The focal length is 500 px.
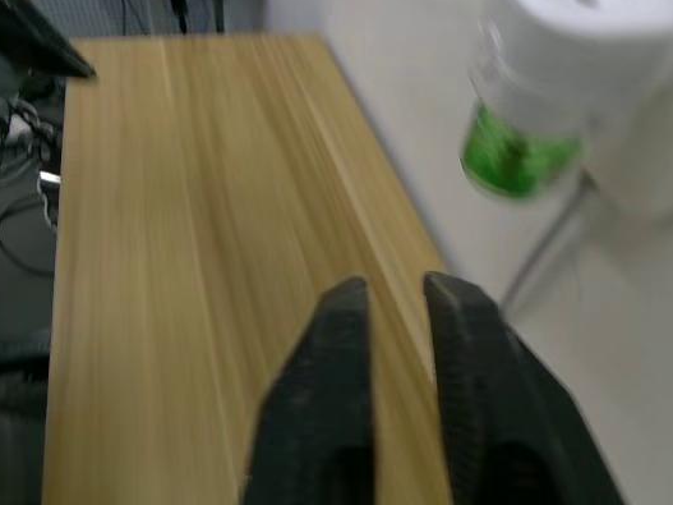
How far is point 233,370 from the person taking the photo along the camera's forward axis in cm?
34.0

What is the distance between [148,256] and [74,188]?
0.318 feet

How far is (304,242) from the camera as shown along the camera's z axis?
0.417m

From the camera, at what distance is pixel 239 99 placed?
52.8cm

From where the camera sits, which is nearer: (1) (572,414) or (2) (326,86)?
(1) (572,414)

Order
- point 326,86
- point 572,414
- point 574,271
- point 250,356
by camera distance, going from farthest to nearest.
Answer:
point 326,86 > point 250,356 > point 574,271 > point 572,414

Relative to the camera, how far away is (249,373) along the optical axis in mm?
340

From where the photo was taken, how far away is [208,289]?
0.377 metres

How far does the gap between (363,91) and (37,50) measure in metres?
0.424

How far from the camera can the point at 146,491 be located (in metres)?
0.290

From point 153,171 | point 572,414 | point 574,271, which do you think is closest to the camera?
point 572,414

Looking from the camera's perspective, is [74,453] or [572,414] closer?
[572,414]

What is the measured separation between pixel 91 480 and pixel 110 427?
3.0 centimetres

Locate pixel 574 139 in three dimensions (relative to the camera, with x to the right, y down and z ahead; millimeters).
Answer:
(77, -36, 158)

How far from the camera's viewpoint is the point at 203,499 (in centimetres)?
29.1

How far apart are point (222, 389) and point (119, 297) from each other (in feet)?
0.342

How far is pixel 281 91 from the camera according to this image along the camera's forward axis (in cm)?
54.7

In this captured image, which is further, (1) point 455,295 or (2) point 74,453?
(2) point 74,453

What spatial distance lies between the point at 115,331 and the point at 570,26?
32.6cm

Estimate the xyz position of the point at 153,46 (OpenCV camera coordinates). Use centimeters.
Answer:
(-20.7, -23.3, 56.9)

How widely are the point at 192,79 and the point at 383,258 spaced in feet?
0.976

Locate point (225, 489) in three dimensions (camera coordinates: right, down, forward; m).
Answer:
(-0.064, 0.137, 0.295)

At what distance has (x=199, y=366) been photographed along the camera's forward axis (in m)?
0.340
